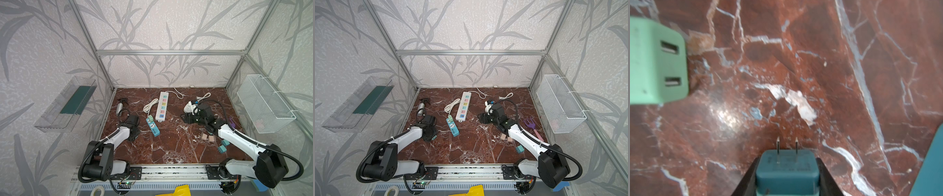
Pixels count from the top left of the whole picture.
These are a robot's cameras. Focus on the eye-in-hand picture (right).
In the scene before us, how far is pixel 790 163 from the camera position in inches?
3.02

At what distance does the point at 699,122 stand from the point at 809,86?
0.088 m

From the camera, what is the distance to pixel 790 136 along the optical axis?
97 millimetres

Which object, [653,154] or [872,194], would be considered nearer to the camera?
[653,154]

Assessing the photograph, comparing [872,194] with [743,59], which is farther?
[872,194]

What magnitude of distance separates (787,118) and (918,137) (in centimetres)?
12.7

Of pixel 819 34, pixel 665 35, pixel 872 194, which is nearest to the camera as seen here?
pixel 665 35

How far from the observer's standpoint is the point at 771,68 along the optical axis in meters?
0.088

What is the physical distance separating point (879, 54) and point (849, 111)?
0.050 metres

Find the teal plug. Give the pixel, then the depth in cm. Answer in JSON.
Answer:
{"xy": [786, 172], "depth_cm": 7.1}

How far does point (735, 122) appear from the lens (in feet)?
0.303

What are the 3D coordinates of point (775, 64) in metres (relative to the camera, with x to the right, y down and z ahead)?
(-0.008, -0.024, 0.088)

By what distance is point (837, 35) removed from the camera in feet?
0.290

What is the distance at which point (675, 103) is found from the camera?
0.285 ft

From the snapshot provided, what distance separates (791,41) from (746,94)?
1.97 inches

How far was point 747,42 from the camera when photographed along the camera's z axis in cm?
8.4

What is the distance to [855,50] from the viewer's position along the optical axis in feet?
0.298

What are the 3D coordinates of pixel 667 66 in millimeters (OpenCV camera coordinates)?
(-67, -17, 68)
